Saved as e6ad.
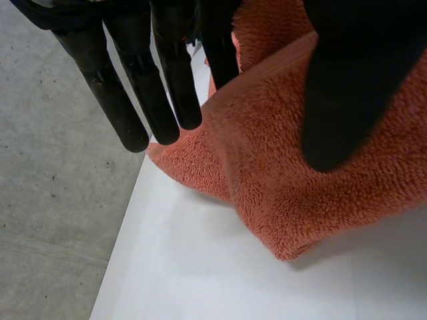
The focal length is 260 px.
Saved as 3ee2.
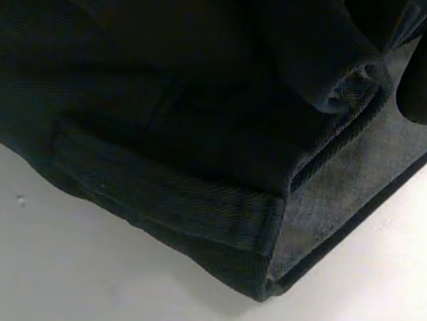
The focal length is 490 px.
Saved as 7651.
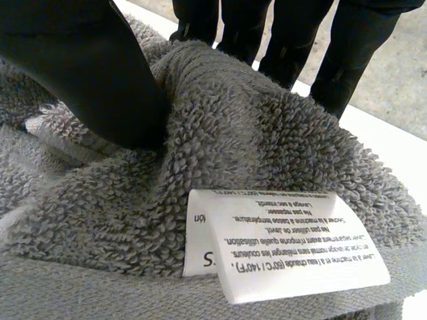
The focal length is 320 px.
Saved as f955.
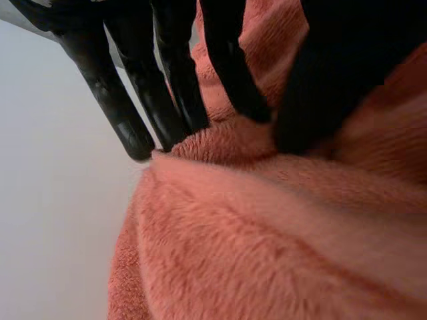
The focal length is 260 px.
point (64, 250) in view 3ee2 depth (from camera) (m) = 0.128
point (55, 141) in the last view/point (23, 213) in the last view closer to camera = point (23, 213) in the last view
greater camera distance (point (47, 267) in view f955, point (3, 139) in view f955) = point (3, 139) in view f955
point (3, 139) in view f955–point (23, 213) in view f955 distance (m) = 0.110
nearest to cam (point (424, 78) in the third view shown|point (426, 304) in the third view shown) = point (426, 304) in the third view shown
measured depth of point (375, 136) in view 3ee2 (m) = 0.175
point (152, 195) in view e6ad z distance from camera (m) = 0.457
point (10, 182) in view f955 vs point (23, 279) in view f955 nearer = point (23, 279) in view f955
